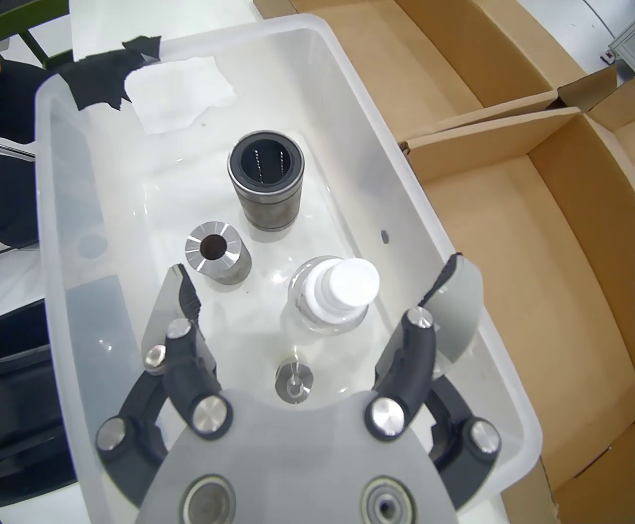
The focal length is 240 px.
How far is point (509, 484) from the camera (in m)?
0.09
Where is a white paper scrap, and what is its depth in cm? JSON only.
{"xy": [173, 102], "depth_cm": 17.9}
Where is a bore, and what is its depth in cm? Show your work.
Location: (216, 250)
Endpoints: (203, 256), (223, 237)
Span in pixels = √((223 - 203)² + (256 - 237)²) = 28 px
Real span ≈ 1.9 cm
Distance = focal length × real span / span in pixels = 240 × 1.9 / 28 = 16.3 cm
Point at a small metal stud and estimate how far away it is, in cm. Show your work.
Location: (294, 380)
Endpoints: (279, 396), (308, 367)
Span in pixels = √((308 - 279)² + (396 - 367)²) = 41 px
Real span ≈ 2.5 cm
Distance = focal length × real span / span in pixels = 240 × 2.5 / 41 = 14.6 cm
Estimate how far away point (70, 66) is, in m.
0.13
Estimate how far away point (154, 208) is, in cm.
22.1
